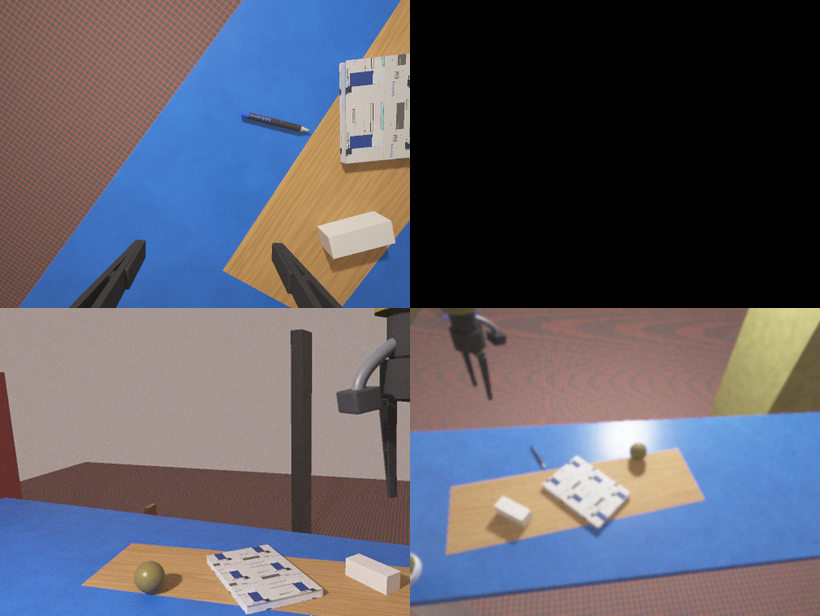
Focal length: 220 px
Say the depth of the block at x=356, y=234.
a) 505 mm
b) 315 mm
c) 1301 mm
d) 811 mm
b
Estimate the distance between the camera and the pen at x=273, y=121.
a) 318 mm
b) 167 mm
a
What is the depth value of point x=310, y=225?
a) 350 mm
b) 1081 mm
c) 615 mm
d) 199 mm
a
Estimate the distance between the camera and point x=179, y=110.
a) 633 mm
b) 328 mm
c) 170 mm
b
Please estimate how far point x=310, y=225 lies from the block at x=356, y=234.
a) 59 mm
b) 106 mm
a
i need the depth for point x=290, y=108
a) 324 mm
b) 550 mm
a
